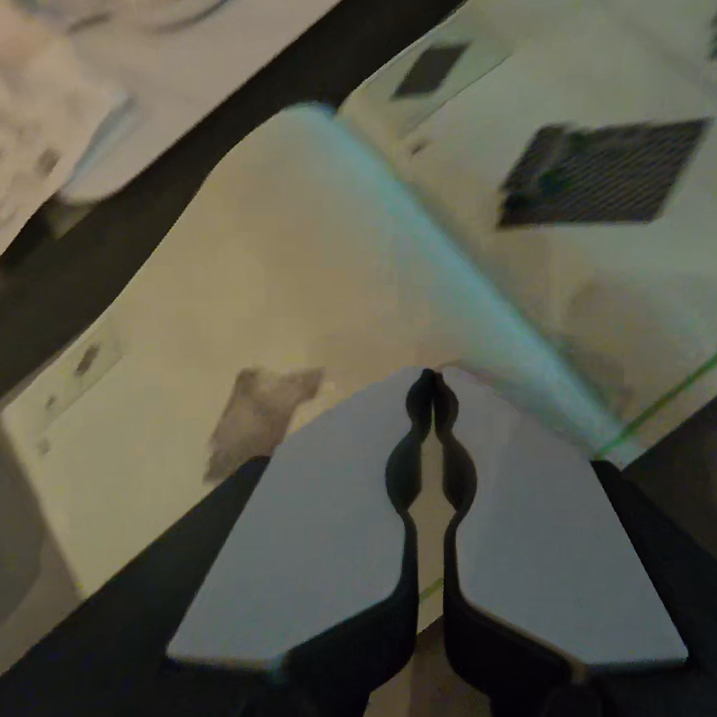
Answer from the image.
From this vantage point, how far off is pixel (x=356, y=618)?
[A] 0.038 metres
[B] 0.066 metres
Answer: B
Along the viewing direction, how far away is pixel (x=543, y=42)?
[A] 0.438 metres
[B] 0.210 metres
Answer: B
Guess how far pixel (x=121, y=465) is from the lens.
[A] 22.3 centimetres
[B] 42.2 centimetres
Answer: A
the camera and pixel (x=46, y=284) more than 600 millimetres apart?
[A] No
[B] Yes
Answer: A
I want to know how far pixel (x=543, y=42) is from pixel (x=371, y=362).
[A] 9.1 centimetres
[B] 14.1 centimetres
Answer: B
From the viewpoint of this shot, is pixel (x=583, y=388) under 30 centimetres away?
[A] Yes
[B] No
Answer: A
